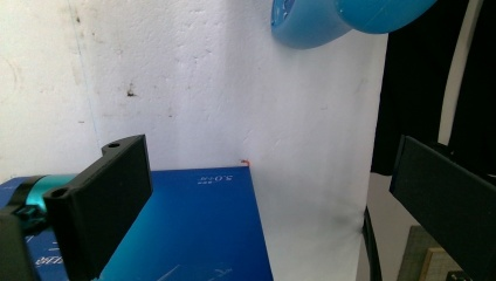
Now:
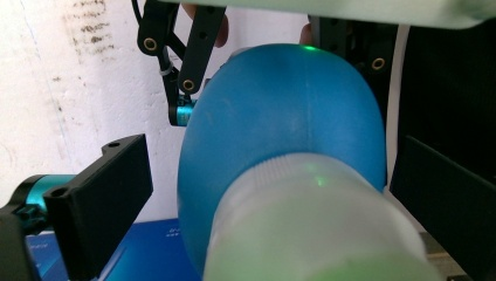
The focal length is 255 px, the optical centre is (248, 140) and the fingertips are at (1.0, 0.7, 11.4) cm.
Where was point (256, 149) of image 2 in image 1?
out of view
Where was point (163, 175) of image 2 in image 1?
[195, 114]
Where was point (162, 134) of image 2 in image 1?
[198, 63]
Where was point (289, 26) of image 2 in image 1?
out of view
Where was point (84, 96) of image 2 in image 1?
[109, 6]
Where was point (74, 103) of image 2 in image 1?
[96, 14]
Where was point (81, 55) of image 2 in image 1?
out of view
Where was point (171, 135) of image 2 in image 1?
[209, 65]
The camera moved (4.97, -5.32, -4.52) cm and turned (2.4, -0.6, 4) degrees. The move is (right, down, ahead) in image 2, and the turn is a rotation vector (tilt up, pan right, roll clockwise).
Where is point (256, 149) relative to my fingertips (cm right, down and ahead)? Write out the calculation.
Match in image 1: out of view, so can't triangulate
Depth by eye ≈ 7.0 cm
Right of the camera = (x - centre x) · depth / focal length = (256 - 248) · 7.0 / 255 = 0.2 cm
Down from the camera = (y - centre y) · depth / focal length = (149 - 140) · 7.0 / 255 = 0.2 cm
Offset = (right, down, depth) - fingertips = (0.2, 0.2, 7.0) - (1.0, 0.7, 11.4) = (-0.8, -0.5, -4.4) cm
If I closed now, would that point be between the fingertips? maybe
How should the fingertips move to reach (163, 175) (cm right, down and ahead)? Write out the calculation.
Match in image 1: (195, 114)
Lens distortion: small
Without the rotation = (195, 114) rotated by (-2.4, 0.6, -4) degrees = (197, 128)
Disparity in y = 128 - 175 = -47 px
Pixels from centre = 128 - 140 = -12 px
Depth = (focal length · move down - pixels from centre · move ahead) / disparity = (255 · (-5.32) - (-12) · (-4.52)) / (-47) = (-1356.6 - 54.24) / (-47) = -1410.84 / (-47) = 30.0 cm
Right of the camera = (x - centre x) · depth / focal length = (163 - 248) · 30.0 / 255 = -10.0 cm
Down from the camera = (y - centre y) · depth / focal length = (175 - 140) · 30.0 / 255 = 4.1 cm
Offset = (right, down, depth) - fingertips = (-10.0, 4.1, 30.0) - (1.0, 0.7, 11.4) = (-11.0, 3.4, 18.6) cm
If I closed now, would that point be between the fingertips? no
